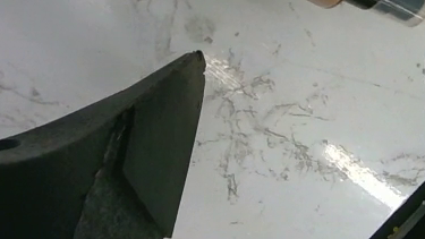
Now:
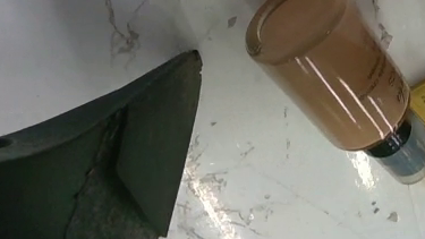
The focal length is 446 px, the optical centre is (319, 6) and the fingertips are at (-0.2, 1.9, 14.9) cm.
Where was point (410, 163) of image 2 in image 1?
[403, 5]
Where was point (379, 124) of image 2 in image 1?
out of view
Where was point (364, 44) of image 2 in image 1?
out of view
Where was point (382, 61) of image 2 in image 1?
out of view
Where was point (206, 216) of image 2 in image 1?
[273, 115]
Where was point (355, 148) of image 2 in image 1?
[337, 3]
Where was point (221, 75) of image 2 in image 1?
out of view
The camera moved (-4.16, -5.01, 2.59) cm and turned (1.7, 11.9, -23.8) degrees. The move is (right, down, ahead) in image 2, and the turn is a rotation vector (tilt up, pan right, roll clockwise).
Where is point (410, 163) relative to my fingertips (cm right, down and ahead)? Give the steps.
Same point in image 1: (403, 5)
Lens distortion: small
With the camera's turn undone = (403, 5) rotated by (-1.7, -11.9, 23.8) degrees = (303, 32)
Disparity in y = 32 - 163 = -131 px
Pixels from centre = 32 - 6 = 26 px
Depth = (focal length · move down - pixels from centre · move ahead) / disparity = (446 · (-5.01) - 26 · 2.59) / (-131) = (-2234.46 - 67.34) / (-131) = -2301.8 / (-131) = 17.6 cm
Right of the camera = (x - centre x) · depth / focal length = (410 - 319) · 17.6 / 446 = 3.6 cm
Down from the camera = (y - centre y) · depth / focal length = (163 - 6) · 17.6 / 446 = 6.2 cm
From the fingertips = (right, down, depth) - fingertips = (3.6, 6.2, 17.6) - (-0.2, 1.9, 14.9) = (3.8, 4.3, 2.7) cm
Between the fingers? no
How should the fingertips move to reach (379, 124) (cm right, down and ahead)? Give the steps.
Same point in image 1: out of view, so can't triangulate
Depth by eye ≈ 14.5 cm
Right of the camera = (x - centre x) · depth / focal length = (379 - 319) · 14.5 / 446 = 2.0 cm
Down from the camera = (y - centre y) · depth / focal length = (124 - 6) · 14.5 / 446 = 3.8 cm
From the fingertips = (right, down, depth) - fingertips = (2.0, 3.8, 14.5) - (-0.2, 1.9, 14.9) = (2.2, 1.9, -0.4) cm
Between the fingers? maybe
